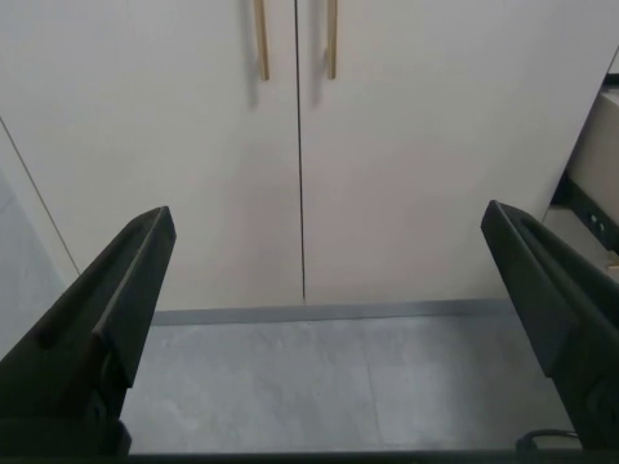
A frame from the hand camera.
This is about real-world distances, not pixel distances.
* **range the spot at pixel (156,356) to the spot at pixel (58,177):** 42 centimetres.
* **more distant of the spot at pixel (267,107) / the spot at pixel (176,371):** The spot at pixel (176,371).
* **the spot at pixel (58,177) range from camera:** 58 centimetres.
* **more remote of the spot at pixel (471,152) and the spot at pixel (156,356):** The spot at pixel (156,356).
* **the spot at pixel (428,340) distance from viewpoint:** 88 centimetres.
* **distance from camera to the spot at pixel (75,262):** 69 centimetres.
